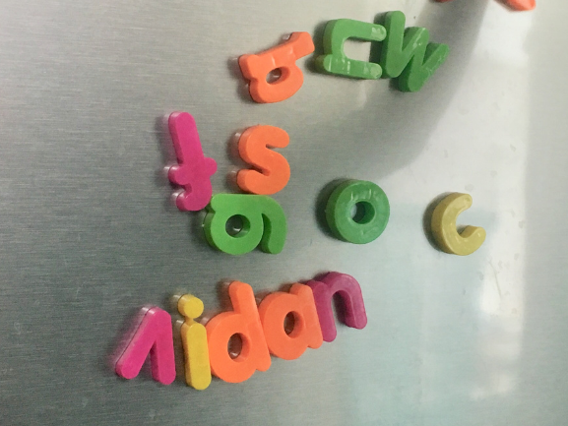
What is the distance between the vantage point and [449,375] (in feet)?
1.86

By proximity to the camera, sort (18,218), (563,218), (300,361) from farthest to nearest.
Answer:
(563,218), (300,361), (18,218)

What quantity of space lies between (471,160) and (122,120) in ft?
0.84

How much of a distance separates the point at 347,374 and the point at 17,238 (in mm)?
231

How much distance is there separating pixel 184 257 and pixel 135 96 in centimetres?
10

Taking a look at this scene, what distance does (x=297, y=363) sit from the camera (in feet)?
1.68

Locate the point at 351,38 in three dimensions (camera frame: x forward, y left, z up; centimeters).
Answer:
(50, -4, 11)

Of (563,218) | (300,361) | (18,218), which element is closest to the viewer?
(18,218)

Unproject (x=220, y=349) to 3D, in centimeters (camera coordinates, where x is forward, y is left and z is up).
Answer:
(47, 4, -8)

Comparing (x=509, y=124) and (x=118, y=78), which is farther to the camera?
(x=509, y=124)

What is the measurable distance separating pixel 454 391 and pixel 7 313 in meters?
0.31

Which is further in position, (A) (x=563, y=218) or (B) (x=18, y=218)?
(A) (x=563, y=218)

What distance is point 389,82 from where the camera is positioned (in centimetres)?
53

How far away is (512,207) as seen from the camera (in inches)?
23.2

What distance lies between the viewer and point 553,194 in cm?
61

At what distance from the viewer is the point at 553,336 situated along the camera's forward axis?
613mm

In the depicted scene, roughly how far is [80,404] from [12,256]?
93 mm

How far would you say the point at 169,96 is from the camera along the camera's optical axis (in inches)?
18.0

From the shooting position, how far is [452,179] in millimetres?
560

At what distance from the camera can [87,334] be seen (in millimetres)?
449

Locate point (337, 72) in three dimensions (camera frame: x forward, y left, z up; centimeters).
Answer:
(49, -3, 9)

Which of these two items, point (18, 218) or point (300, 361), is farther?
point (300, 361)

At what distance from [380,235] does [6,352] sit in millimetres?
241
